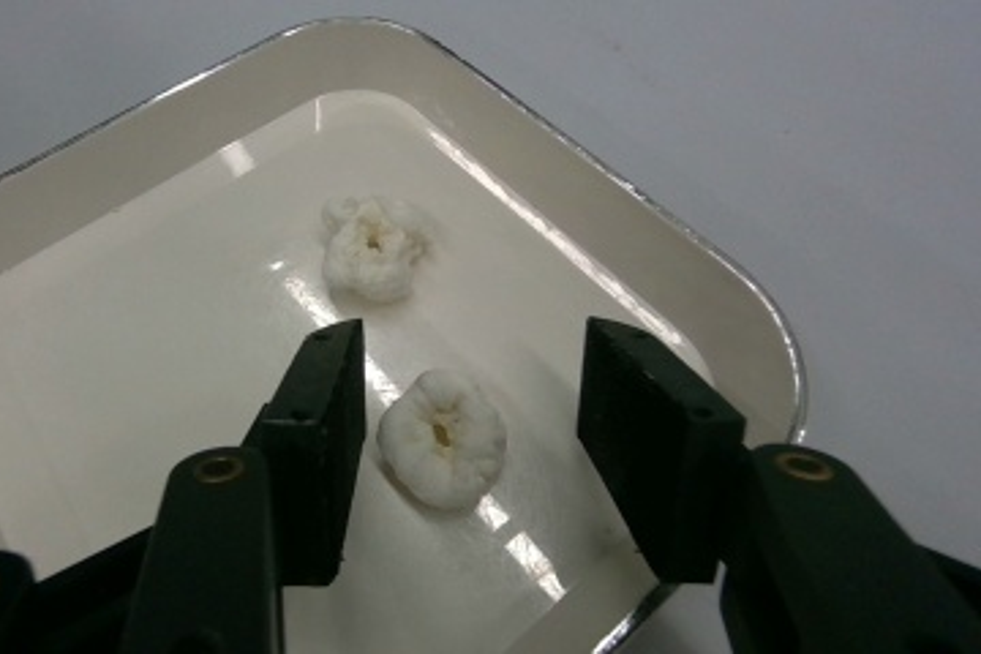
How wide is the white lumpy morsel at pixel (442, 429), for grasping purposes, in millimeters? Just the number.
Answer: 21
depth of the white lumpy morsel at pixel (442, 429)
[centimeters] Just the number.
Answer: 10.5
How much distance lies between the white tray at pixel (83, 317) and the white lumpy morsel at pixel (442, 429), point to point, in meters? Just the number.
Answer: 0.088
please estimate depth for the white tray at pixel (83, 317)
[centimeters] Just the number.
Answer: 13.4
